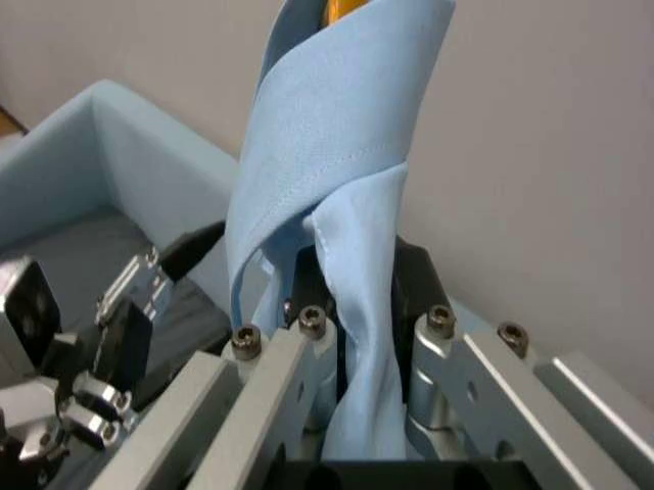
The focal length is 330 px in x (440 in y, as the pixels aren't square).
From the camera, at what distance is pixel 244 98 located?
0.851m

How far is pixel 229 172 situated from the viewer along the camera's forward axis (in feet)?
3.036

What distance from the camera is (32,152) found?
3.573 ft

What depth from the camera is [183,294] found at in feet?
3.613

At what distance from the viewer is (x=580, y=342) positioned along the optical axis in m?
0.597

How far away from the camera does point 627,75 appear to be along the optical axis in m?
0.442

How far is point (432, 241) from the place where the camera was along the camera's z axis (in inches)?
27.73
